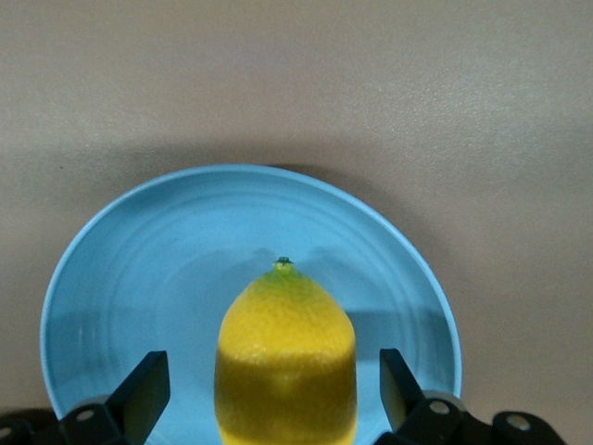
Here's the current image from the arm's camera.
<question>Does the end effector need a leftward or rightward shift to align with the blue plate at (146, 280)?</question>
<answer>left</answer>
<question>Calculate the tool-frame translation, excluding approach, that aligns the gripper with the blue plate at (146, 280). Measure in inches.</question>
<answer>left 2.6 in; up 1.1 in</answer>
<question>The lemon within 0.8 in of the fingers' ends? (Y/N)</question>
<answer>N</answer>
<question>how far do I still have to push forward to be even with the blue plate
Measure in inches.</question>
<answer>0.9 in</answer>
